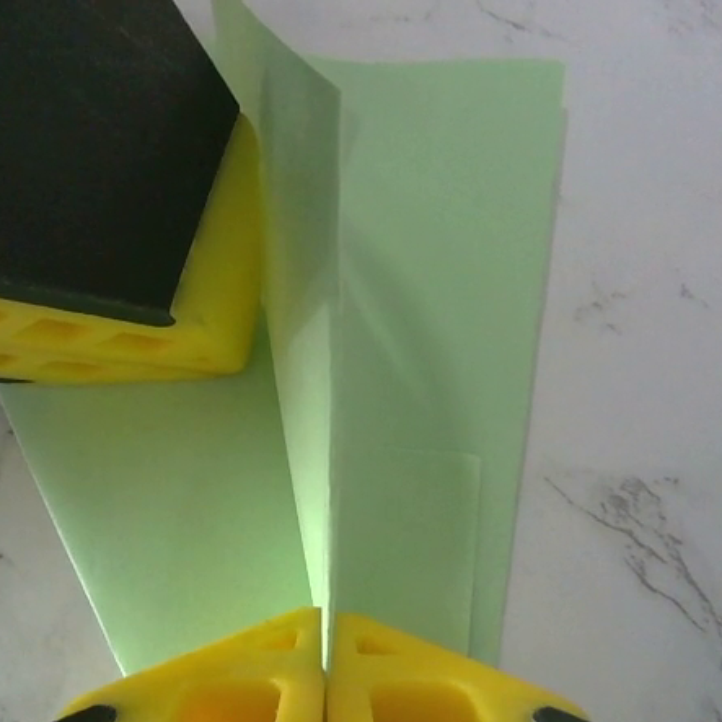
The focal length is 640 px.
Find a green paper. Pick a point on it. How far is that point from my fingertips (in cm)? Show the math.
Where the fingertips would meet: at (328, 644), depth ≈ 9.3 cm
Green paper: at (163, 476), depth ≈ 10.8 cm
Forward = object depth - fingertip depth = 10.8 - 9.3 = 1.5 cm
Right of the fingertips ≈ -2.8 cm
Down from the fingertips ≈ -2.3 cm
Total distance = √(forward² + right² + down²) = √(1.5² + (-2.8)² + (-2.3)²) = 3.9 cm
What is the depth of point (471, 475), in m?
0.11
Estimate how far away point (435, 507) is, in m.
0.11
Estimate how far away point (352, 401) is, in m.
0.12
